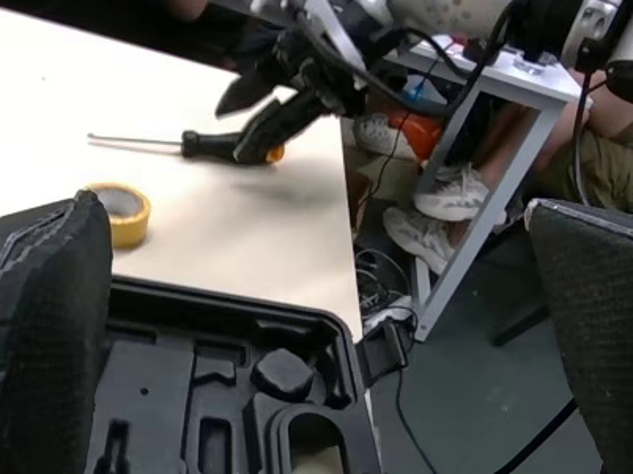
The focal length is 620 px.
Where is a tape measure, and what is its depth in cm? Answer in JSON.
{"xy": [128, 207], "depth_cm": 37.5}
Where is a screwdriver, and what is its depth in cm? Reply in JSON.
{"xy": [197, 145], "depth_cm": 47.5}
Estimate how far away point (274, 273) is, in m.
0.402
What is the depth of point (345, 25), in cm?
43.7
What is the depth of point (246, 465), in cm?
26.8
